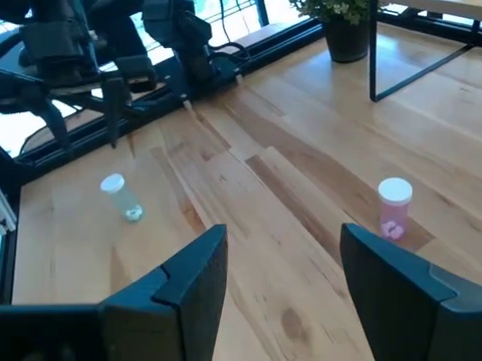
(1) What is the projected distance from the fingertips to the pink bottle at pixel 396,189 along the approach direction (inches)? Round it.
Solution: Close to 6 inches.
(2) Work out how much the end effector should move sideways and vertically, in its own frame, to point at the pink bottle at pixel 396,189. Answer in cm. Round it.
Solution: Move the gripper 10 centimetres right and 5 centimetres down.
